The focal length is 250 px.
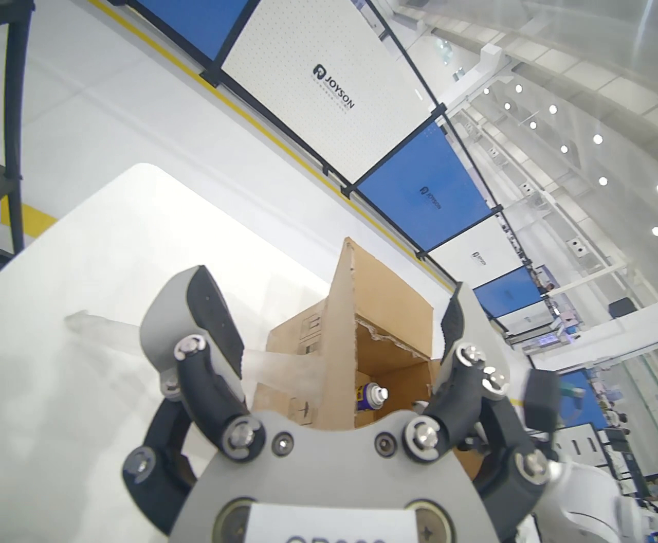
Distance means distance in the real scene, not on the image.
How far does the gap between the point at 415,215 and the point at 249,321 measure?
269.2cm

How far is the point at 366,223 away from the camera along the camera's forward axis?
262.2cm

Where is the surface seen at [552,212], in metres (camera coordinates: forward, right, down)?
(6.328, 5.855, -1.589)

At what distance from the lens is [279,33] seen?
1.549 meters

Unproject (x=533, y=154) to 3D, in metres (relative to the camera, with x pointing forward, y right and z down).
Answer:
(7.133, 6.040, -3.573)

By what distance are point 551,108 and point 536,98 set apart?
1.808 feet

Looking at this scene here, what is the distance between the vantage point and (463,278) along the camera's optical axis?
3.689m

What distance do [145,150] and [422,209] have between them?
2488 millimetres

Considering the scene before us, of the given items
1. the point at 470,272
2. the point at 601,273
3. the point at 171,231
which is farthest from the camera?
the point at 601,273

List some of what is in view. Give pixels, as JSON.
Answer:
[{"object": "spray can", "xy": [371, 396]}]

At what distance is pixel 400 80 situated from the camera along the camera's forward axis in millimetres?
1791

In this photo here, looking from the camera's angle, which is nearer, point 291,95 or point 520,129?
point 291,95

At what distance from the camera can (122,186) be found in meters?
0.380

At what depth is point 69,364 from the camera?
0.251 meters

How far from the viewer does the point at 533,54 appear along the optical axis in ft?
21.294

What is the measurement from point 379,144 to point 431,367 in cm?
214.6

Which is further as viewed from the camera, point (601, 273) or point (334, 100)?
point (601, 273)

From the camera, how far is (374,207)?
2.719 meters
